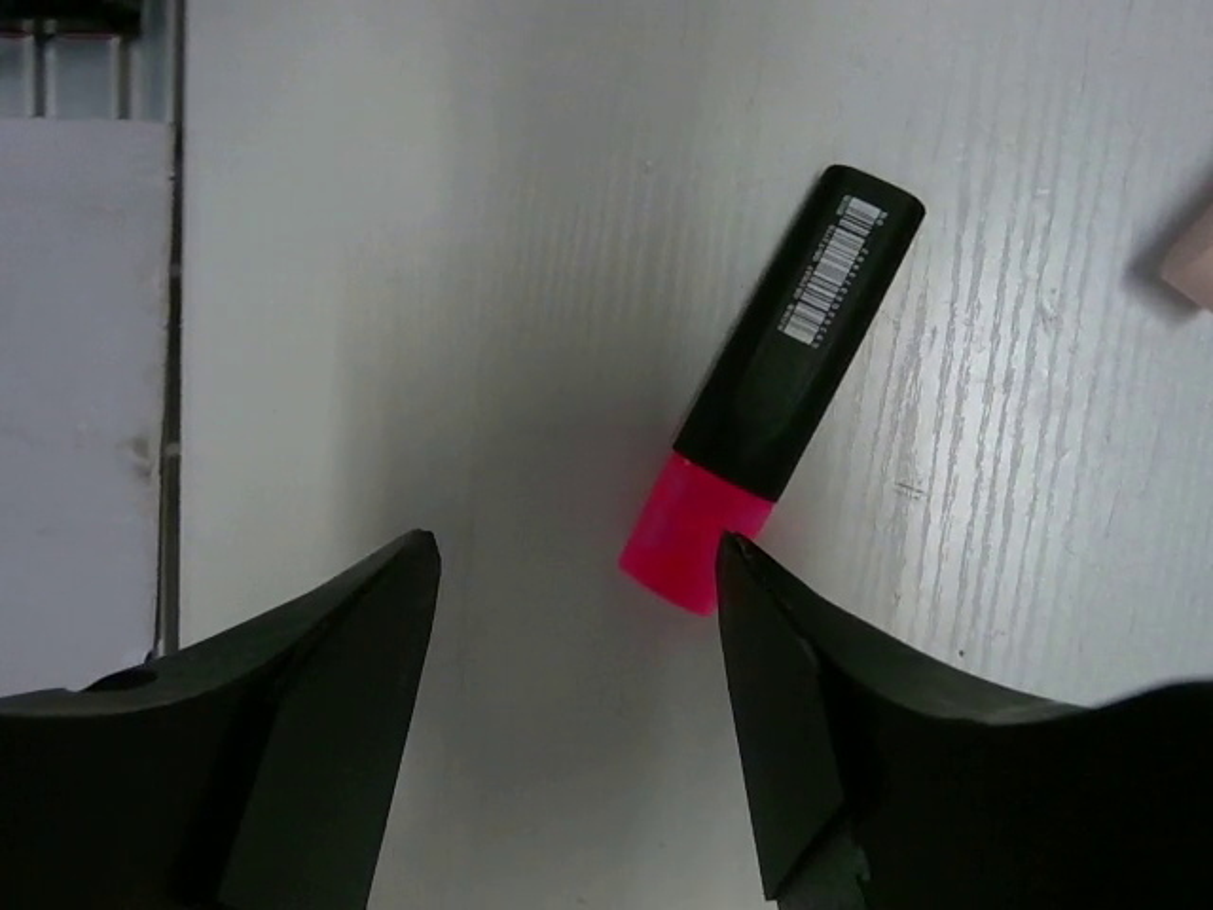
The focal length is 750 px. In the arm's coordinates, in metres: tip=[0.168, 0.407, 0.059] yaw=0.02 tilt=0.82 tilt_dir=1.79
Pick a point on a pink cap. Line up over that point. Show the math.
Pink cap: at (694, 533)
Going straight down, the gripper lands at: (616, 516)
Error right in the image ≈ 0.022 m
Error up in the image ≈ 0.000 m
Image right, in the arm's axes = (cos(yaw), sin(yaw)) = (cos(0.02), sin(0.02)) = (1.000, 0.020)
Image up, in the arm's axes = (-sin(yaw), cos(yaw)) = (-0.020, 1.000)
Move = error right × image right + error up × image up = 0.022 × (1.000, 0.020) + 0.000 × (-0.020, 1.000) = (0.022, 0.000) m
Goal = tip + move = (0.168, 0.407) + (0.022, 0.000) = (0.190, 0.407) m
Distance to move = √(0.022² + 0.000²) = 0.022 m
Lined up before the move (within 0.02 m)? 0.022 ≥ 0.02, so no
